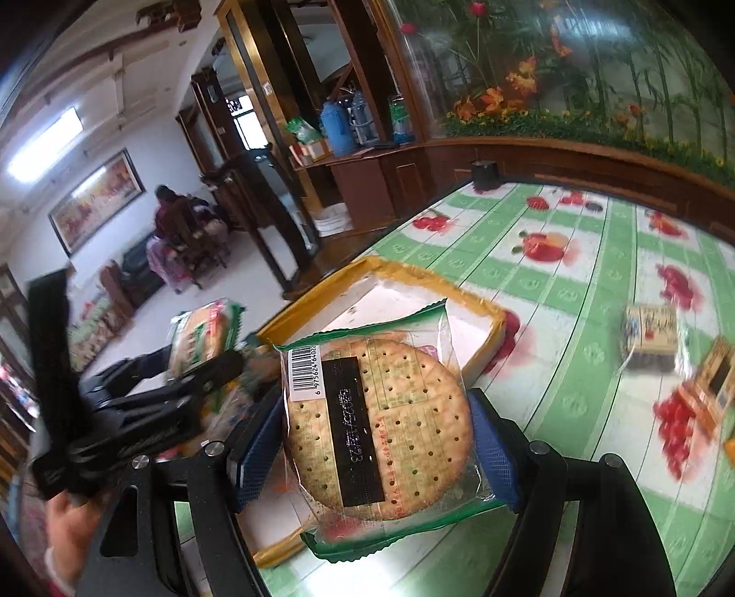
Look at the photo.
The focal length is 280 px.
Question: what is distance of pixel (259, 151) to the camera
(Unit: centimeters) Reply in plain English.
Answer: It's roughly 87.7 cm from the lens.

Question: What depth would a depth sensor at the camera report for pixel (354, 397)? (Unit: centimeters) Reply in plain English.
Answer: Estimated at 10.1 cm.

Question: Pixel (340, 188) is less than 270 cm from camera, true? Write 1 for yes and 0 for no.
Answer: 1

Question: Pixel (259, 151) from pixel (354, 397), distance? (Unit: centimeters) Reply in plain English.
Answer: 110.3 cm or so.

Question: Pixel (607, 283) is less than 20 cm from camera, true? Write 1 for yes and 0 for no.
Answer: 0

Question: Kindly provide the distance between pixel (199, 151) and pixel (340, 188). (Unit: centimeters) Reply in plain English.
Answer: About 362.4 cm.

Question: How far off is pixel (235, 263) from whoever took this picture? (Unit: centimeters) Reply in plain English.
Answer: Close to 282.7 cm.

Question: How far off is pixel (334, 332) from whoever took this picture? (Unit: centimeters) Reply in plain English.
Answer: About 12.0 cm.

